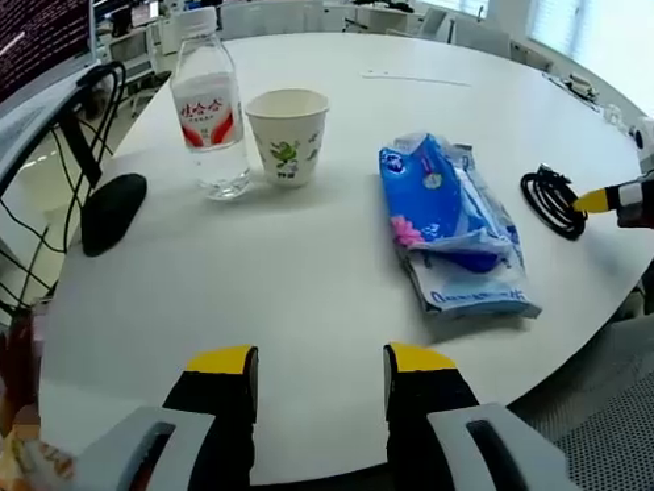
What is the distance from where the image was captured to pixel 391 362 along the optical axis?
92 mm

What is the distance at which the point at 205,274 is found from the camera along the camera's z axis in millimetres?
203

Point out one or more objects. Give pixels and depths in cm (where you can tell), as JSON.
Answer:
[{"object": "round white table", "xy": [327, 294], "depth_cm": 19.8}, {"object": "coiled black cable", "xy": [553, 199]}, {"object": "clear water bottle", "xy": [208, 109]}, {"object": "blue tissue pack", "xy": [452, 221], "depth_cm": 20.1}, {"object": "black mouse", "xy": [113, 212], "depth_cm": 21.2}, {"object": "paper cup", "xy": [287, 136], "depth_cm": 21.3}]

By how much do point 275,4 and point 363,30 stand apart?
9.075ft

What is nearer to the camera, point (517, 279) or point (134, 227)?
point (517, 279)

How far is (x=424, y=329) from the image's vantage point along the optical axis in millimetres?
182

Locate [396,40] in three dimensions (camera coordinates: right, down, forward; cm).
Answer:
(27.4, -77.6, 82.5)

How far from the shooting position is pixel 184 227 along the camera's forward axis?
9.12 inches

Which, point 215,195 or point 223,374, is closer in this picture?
point 223,374

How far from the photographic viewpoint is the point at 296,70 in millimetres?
507

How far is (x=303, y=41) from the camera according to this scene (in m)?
0.726

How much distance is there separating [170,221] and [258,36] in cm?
105.9

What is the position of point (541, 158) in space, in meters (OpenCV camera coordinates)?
(0.357, -0.135, 0.342)

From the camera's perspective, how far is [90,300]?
176mm

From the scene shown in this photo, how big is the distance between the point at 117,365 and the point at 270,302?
13.2 cm

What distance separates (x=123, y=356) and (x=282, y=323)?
0.128m

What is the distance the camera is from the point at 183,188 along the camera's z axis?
0.862 ft

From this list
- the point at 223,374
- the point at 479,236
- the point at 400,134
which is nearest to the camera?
the point at 223,374
